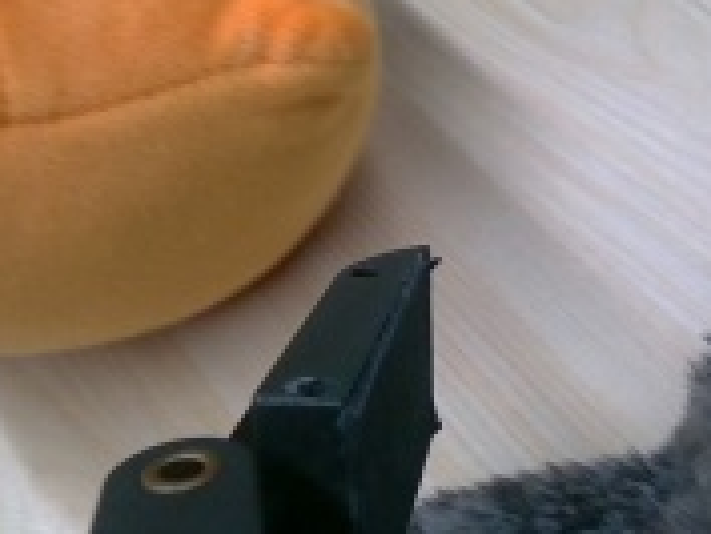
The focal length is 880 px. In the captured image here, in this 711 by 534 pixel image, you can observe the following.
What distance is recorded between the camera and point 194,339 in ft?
0.663

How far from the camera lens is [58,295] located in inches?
6.26

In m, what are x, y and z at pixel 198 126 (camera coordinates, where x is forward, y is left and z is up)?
(0.144, 0.023, 0.022)

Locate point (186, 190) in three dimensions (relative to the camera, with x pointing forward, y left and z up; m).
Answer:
(0.151, 0.026, 0.013)

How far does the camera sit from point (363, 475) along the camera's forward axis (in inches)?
2.88

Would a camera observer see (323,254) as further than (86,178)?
Yes

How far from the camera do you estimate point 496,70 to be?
0.732ft

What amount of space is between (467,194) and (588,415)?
0.062m

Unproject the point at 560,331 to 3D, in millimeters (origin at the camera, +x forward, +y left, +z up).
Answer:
(176, -42, -13)

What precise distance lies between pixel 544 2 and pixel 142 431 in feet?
0.482

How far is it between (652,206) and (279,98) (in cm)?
8.9

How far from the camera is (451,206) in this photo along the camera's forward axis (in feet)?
0.663

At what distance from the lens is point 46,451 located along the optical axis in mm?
197

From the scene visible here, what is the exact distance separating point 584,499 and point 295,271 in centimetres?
9.2

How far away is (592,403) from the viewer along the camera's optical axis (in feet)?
0.543

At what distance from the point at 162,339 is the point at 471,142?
0.273ft

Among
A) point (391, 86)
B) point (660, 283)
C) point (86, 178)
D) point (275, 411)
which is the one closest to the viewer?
point (275, 411)

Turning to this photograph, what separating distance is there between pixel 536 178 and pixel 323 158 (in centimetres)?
6.3

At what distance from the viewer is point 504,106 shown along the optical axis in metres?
0.215

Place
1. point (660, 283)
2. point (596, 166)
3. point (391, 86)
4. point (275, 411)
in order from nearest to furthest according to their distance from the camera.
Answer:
point (275, 411) → point (660, 283) → point (596, 166) → point (391, 86)

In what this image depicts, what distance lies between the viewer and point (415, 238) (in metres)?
0.200

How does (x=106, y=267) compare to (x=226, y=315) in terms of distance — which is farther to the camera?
(x=226, y=315)

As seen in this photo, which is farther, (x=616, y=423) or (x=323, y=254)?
(x=323, y=254)
